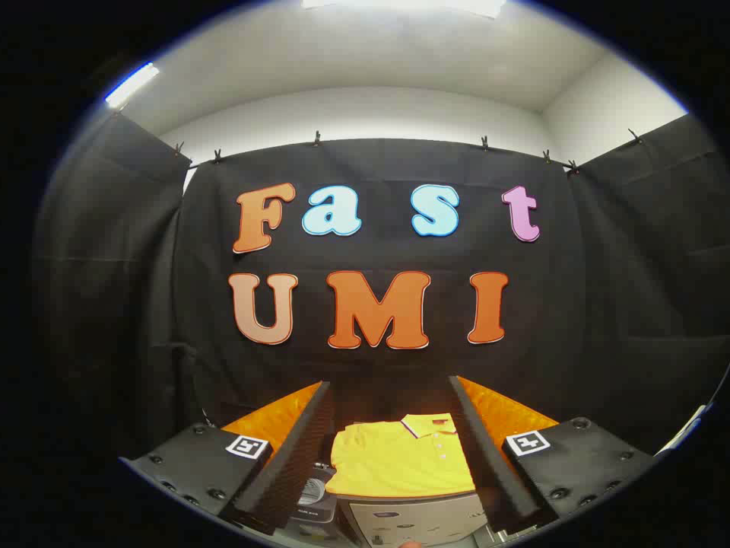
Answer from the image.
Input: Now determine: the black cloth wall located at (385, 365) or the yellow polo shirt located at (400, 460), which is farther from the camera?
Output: The black cloth wall
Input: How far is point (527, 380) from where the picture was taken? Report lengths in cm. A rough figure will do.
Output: About 78 centimeters
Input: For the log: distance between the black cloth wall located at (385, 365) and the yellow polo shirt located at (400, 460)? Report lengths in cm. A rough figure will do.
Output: About 49 centimeters
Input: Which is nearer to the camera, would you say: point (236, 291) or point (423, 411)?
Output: Point (423, 411)
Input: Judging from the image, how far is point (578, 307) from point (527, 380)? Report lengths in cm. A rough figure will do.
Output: About 45 centimeters
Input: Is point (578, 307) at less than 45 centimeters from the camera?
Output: No
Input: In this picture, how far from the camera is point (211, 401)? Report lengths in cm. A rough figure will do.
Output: About 80 centimeters
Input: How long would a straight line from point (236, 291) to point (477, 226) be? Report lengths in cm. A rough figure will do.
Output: About 101 centimeters
